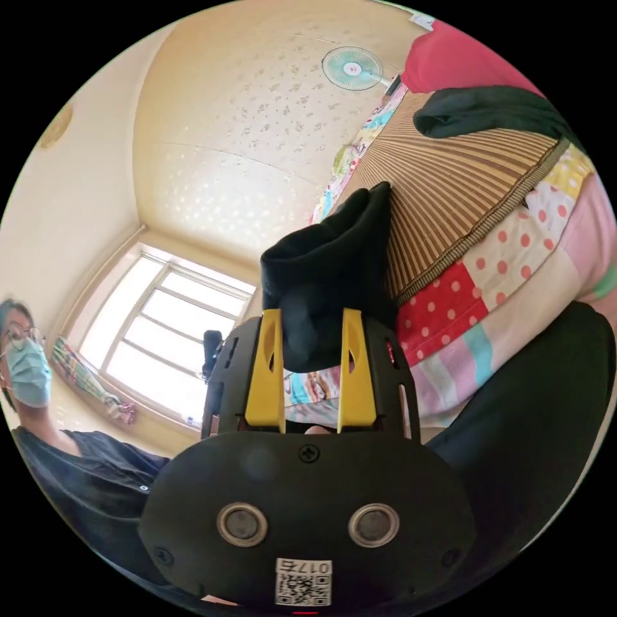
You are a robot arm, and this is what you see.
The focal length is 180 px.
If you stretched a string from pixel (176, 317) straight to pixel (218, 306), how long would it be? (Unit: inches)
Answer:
Close to 25.0 in.
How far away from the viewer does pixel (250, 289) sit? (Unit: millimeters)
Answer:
2556 mm, roughly.
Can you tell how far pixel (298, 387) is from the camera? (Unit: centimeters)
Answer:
Around 42.1 cm.
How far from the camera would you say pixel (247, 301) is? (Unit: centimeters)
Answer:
Roughly 247.6 cm.
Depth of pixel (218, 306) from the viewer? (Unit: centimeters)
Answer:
Maybe 240.2 cm.
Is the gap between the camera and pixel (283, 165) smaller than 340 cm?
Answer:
yes
